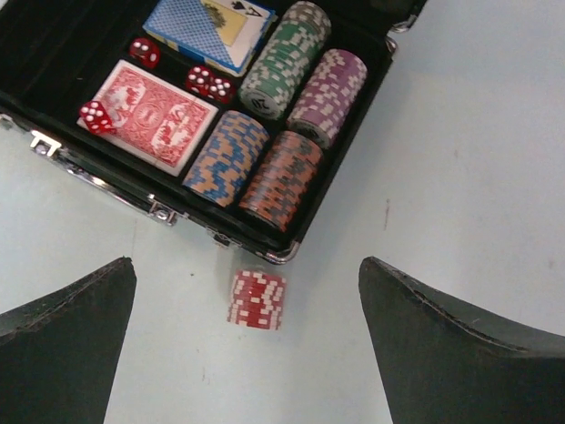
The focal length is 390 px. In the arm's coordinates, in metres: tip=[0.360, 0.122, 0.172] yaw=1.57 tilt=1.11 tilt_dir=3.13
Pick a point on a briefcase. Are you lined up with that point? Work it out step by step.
Briefcase: pixel (37, 64)
Spot straight below the gripper: (246, 284)
Offset right in the image ~ -0.166 m
Offset up in the image ~ 0.176 m
Image right, in the arm's axes = (cos(yaw), sin(yaw)) = (cos(1.57), sin(1.57)) = (0.001, 1.000)
Image up, in the arm's axes = (-sin(yaw), cos(yaw)) = (-1.000, 0.001)
Move = offset right * image right + offset up * image up = -0.166 * (0.001, 1.000) + 0.176 * (-1.000, 0.001) = (-0.176, -0.166) m
Goal = tip + move = (0.360, 0.122) + (-0.176, -0.166) = (0.184, -0.044) m
Distance to move = sqrt((-0.176)**2 + (-0.166)**2) = 0.242 m
Lined up (within 0.02 m)? 0.242 >= 0.02, so no
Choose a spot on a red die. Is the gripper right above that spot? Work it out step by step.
Red die: pixel (145, 50)
Spot straight below the gripper: (246, 284)
Offset right in the image ~ -0.080 m
Offset up in the image ~ 0.188 m
Image right, in the arm's axes = (cos(yaw), sin(yaw)) = (cos(1.57), sin(1.57)) = (0.001, 1.000)
Image up, in the arm's axes = (-sin(yaw), cos(yaw)) = (-1.000, 0.001)
Move = offset right * image right + offset up * image up = -0.080 * (0.001, 1.000) + 0.188 * (-1.000, 0.001) = (-0.188, -0.080) m
Goal = tip + move = (0.360, 0.122) + (-0.188, -0.080) = (0.172, 0.042) m
Distance to move = sqrt((-0.188)**2 + (-0.080)**2) = 0.204 m
Lined up (within 0.02 m)? 0.204 >= 0.02, so no
